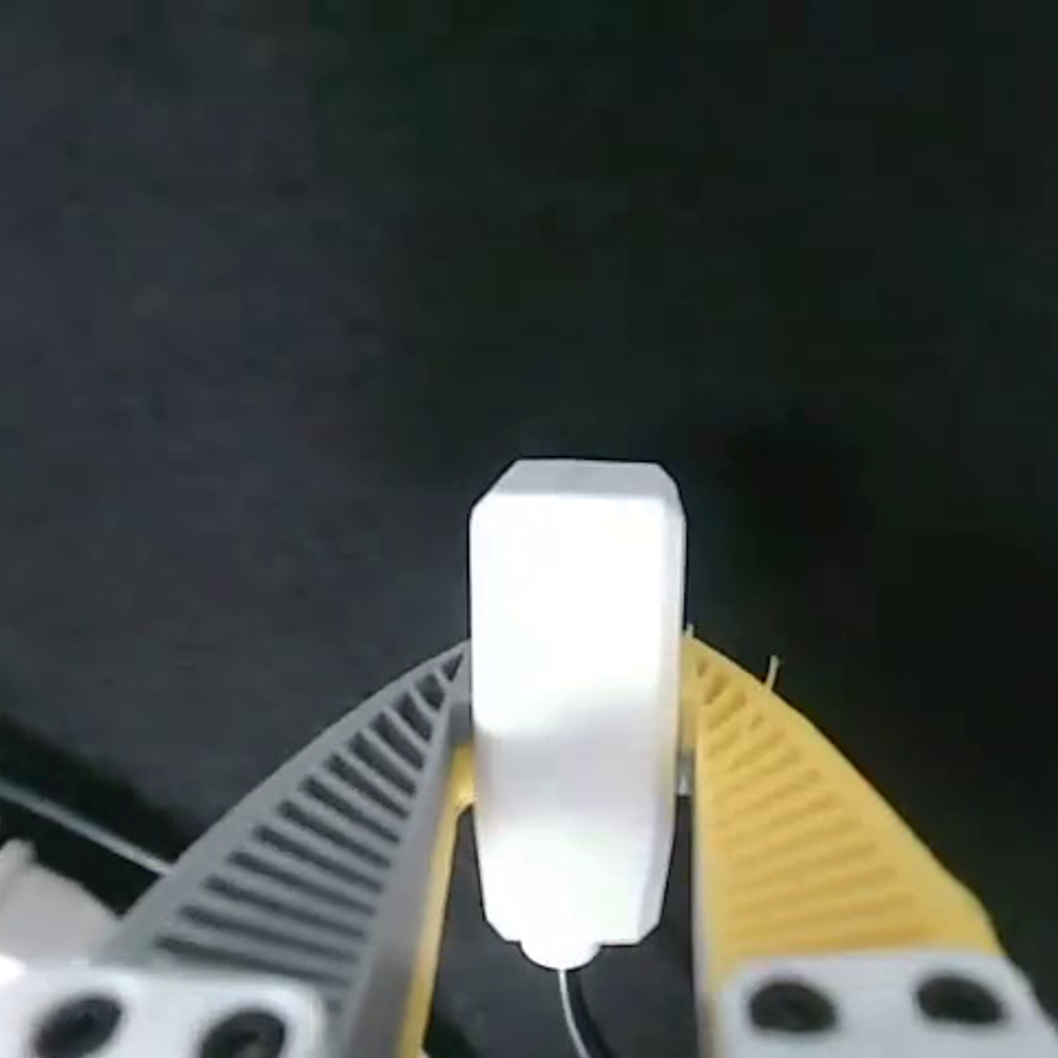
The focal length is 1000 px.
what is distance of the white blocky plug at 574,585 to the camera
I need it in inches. Approximately 4.0 inches.
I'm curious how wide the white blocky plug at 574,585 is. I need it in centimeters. Maybe 2.2 centimeters.
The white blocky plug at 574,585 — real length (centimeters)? That's around 5.7 centimeters.
